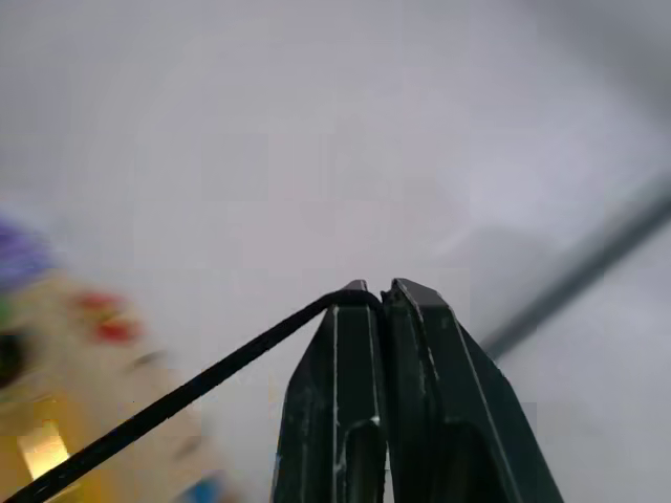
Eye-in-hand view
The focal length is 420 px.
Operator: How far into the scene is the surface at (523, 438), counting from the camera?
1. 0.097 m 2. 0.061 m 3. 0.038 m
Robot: 2
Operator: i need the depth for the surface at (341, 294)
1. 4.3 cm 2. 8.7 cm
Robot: 2
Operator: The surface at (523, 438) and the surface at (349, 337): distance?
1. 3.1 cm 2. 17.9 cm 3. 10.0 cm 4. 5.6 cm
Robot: 1
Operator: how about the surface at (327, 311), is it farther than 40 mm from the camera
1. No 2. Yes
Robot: 2
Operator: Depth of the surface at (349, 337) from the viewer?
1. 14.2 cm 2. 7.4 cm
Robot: 2
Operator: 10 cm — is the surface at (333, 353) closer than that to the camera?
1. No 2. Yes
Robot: 2
